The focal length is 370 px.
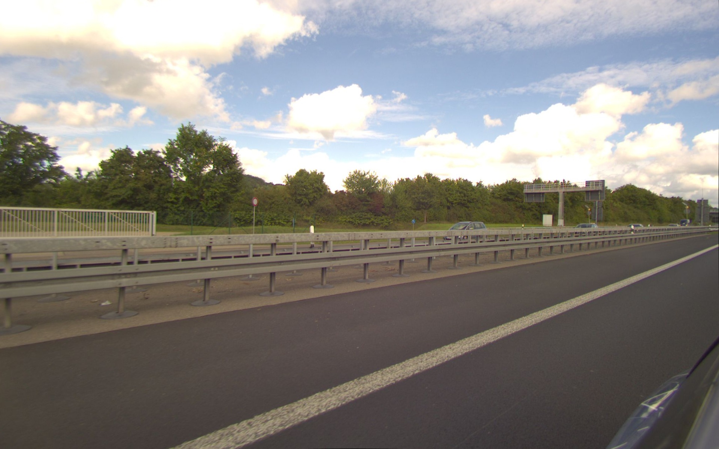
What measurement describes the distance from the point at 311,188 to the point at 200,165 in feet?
101

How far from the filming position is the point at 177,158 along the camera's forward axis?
45212 mm

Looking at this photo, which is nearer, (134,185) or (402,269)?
(402,269)

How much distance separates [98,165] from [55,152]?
409 centimetres

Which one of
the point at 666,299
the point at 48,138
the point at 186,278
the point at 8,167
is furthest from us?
the point at 48,138

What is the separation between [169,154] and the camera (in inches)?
1686

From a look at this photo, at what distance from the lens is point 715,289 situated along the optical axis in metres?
8.23

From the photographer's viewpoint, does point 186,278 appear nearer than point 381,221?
Yes

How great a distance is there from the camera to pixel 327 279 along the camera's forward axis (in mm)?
9529

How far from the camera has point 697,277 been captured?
1004 centimetres

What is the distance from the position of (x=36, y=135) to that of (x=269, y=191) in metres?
35.8

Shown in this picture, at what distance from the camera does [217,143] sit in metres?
46.7

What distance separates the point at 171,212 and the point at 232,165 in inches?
349

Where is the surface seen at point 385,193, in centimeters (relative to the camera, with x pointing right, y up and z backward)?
(641, 535, -7700)

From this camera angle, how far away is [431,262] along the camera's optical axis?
13758 millimetres

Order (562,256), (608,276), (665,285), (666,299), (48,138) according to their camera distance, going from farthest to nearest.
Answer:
(48,138), (562,256), (608,276), (665,285), (666,299)

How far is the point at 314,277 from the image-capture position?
9.99 meters

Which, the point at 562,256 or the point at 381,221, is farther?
the point at 381,221

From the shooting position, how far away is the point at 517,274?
33.9ft

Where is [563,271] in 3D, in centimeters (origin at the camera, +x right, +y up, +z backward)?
(622, -146, -1107)

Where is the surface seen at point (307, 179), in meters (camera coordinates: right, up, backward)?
(-9.23, 7.72, -72.21)

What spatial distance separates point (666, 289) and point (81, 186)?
49000 mm

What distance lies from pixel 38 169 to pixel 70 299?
1523 inches
